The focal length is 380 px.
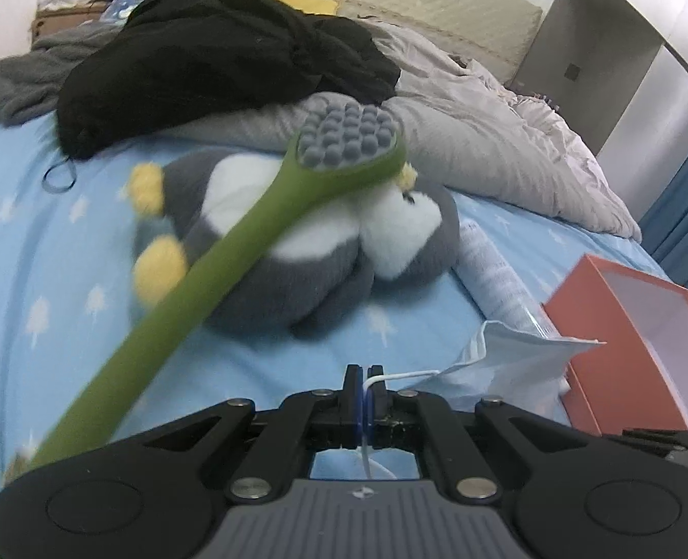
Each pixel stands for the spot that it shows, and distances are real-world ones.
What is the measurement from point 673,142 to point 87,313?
100.70 inches

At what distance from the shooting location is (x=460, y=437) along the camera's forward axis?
0.078 metres

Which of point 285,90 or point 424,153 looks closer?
point 285,90

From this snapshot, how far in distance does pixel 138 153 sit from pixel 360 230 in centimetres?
32.5

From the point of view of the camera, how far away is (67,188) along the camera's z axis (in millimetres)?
354

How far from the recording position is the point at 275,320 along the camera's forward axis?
11.09 inches

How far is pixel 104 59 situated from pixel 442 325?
21.69 inches

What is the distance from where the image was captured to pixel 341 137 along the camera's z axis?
29.5 cm

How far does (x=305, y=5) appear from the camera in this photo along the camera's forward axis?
1.290 meters

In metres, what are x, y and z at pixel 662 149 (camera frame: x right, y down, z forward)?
(1.796, -0.759, 1.520)

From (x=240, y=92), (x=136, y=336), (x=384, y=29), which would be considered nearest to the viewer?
(x=136, y=336)

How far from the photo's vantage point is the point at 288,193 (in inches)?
10.78

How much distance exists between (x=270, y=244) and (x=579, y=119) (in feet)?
6.985

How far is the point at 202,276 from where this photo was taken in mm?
230

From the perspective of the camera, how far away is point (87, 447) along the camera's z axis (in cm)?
16.7

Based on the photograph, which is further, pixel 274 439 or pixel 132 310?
pixel 132 310

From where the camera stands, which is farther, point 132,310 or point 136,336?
point 132,310

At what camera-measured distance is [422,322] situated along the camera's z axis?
14.88 inches

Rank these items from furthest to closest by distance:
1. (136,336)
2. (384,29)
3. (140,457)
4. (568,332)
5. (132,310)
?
(384,29) → (568,332) → (132,310) → (136,336) → (140,457)

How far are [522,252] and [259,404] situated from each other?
453 mm

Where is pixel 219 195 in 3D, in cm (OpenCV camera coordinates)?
(-10.0, -6.7, 29.0)

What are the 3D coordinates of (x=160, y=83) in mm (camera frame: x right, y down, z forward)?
(-224, -236, 381)

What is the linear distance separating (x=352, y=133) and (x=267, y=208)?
0.094 metres
